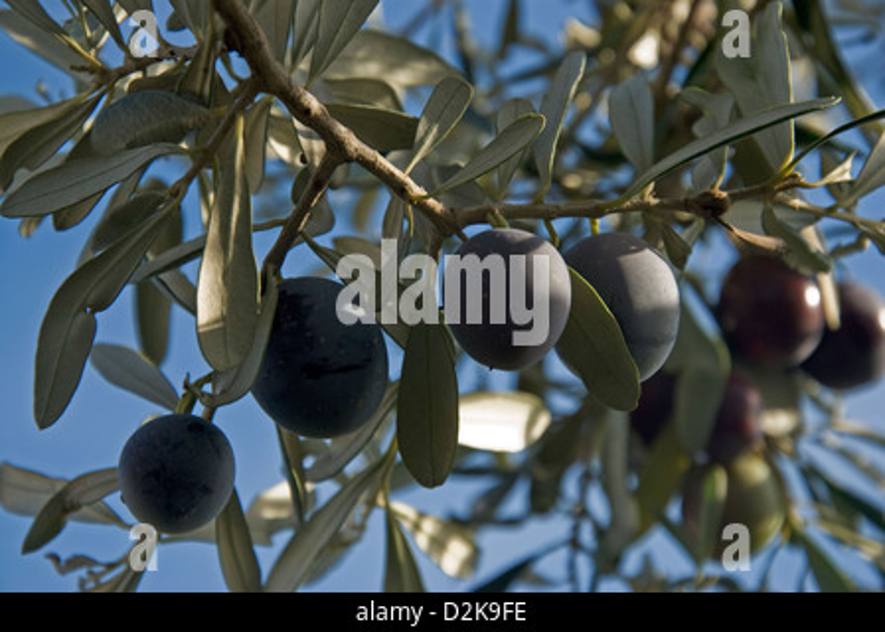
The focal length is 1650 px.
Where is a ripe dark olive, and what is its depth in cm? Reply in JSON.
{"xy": [321, 364], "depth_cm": 25.4}
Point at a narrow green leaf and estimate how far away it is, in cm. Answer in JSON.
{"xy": [230, 269], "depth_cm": 23.6}
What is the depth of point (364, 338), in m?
0.259
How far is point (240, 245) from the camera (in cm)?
23.7
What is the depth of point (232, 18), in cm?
23.1
